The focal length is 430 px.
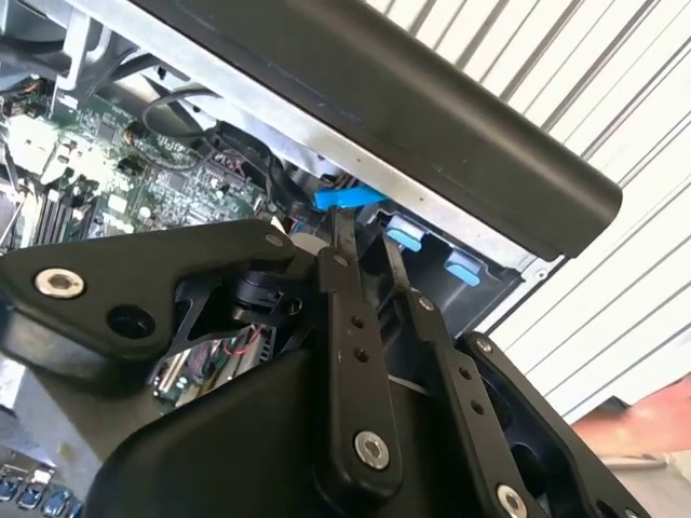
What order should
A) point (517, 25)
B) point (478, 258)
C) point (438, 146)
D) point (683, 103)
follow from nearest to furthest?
point (438, 146) → point (478, 258) → point (517, 25) → point (683, 103)

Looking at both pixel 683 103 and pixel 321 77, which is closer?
pixel 321 77

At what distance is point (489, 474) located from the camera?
7.0 cm

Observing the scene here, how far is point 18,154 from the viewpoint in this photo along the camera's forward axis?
1.069 feet

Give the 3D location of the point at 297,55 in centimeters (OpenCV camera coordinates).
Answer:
(-1.5, -6.6, 14.0)

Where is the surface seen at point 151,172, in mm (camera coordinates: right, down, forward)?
(-147, -65, 325)

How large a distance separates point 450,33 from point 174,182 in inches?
8.85

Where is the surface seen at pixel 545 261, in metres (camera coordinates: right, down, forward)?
(0.082, 0.002, 0.173)

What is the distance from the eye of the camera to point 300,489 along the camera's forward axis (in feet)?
0.206

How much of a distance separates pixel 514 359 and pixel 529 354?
1.5 centimetres

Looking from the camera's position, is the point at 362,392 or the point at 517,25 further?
the point at 517,25

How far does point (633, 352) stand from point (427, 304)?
0.385 m

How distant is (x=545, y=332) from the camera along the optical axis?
1.312ft

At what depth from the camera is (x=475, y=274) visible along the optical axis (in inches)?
7.37

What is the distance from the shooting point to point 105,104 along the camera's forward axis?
30.3cm

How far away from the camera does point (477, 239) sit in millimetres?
170

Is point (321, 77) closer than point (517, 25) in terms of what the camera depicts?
Yes

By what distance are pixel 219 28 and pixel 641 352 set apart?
455 mm

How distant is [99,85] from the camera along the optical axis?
183mm

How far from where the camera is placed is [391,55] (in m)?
0.142

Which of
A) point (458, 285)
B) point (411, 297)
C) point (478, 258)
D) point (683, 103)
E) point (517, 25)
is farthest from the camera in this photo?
point (683, 103)

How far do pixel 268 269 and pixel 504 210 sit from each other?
0.320ft
